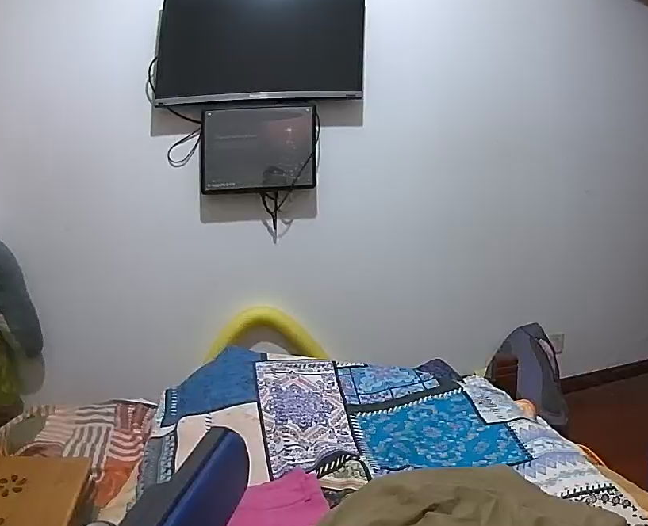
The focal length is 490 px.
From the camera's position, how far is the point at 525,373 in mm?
1712

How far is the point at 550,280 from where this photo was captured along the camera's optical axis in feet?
6.307

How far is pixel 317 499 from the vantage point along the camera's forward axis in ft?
2.114

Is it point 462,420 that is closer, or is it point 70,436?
point 462,420

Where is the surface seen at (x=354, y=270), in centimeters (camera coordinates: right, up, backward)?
(11.3, -2.7, -178.8)

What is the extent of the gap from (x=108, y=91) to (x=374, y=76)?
98.3cm

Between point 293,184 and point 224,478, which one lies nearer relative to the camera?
point 224,478

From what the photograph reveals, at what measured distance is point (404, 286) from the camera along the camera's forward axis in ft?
5.985

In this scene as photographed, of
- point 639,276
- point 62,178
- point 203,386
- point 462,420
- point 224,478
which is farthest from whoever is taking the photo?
point 639,276

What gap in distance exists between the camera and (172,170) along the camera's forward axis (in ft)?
5.408

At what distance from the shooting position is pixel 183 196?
65.53 inches

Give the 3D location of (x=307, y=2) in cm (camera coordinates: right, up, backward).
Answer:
(-10.7, 91.8, -156.4)

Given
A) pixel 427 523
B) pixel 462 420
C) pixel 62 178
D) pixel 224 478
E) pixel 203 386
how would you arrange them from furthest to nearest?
1. pixel 62 178
2. pixel 203 386
3. pixel 462 420
4. pixel 427 523
5. pixel 224 478

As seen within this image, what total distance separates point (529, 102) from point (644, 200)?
31.23 inches

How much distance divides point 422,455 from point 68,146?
5.175 feet

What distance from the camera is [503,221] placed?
1.848 metres

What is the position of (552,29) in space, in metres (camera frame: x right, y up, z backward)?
(0.917, 1.036, -1.760)

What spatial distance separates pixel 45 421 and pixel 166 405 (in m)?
0.407

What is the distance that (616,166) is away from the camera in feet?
6.222

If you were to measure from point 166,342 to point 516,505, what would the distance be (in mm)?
1472

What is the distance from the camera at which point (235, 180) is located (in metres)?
1.614

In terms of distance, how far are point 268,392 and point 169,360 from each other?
0.938 meters

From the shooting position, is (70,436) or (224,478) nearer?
(224,478)
